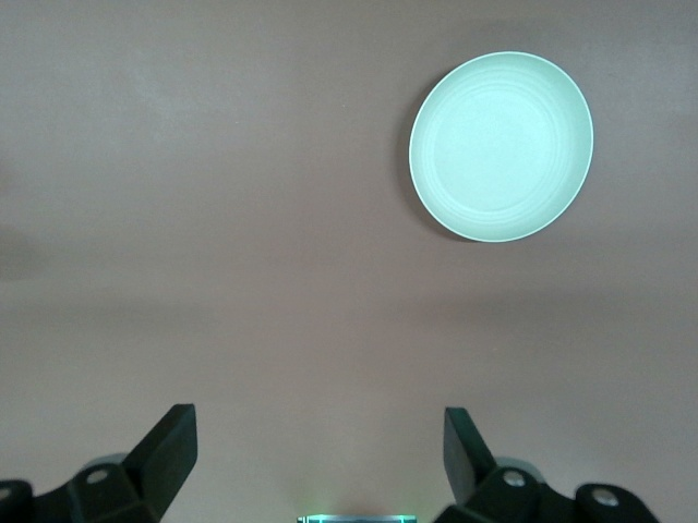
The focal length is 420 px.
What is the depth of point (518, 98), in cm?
51.0
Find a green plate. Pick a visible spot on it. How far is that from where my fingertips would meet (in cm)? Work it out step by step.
Where the fingertips would meet: at (323, 416), depth ≈ 16.4 cm
Green plate: at (503, 138), depth ≈ 52.4 cm
Ahead = object depth - fingertip depth = 52.4 - 16.4 = 36.0 cm
Right of the fingertips ≈ 20.0 cm
Down from the fingertips ≈ -21.5 cm
Distance = √(ahead² + right² + down²) = √(36.0² + 20.0² + (-21.5)²) = 46.5 cm
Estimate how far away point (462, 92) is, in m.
0.507
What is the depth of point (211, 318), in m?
0.589
